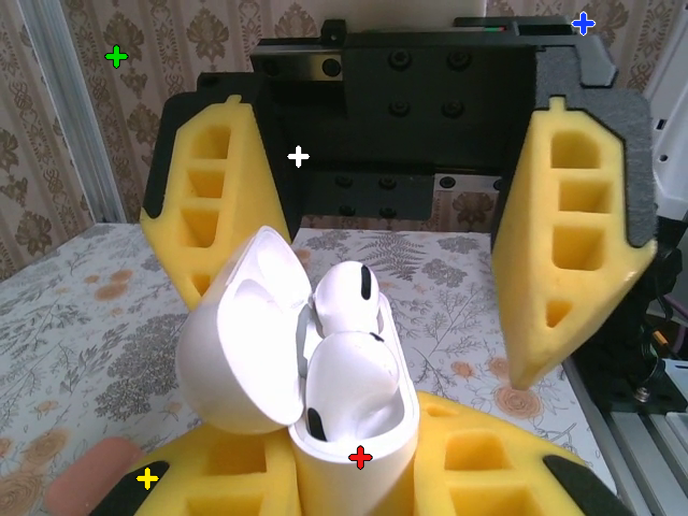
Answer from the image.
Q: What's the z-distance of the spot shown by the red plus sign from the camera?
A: 0.059m
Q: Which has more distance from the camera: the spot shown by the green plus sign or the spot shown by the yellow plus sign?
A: the spot shown by the green plus sign
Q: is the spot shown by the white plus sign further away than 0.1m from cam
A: yes
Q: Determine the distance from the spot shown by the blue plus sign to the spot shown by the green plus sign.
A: 0.706m
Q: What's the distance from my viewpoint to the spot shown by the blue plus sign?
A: 0.564m
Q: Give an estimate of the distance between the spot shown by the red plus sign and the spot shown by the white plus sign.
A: 0.116m
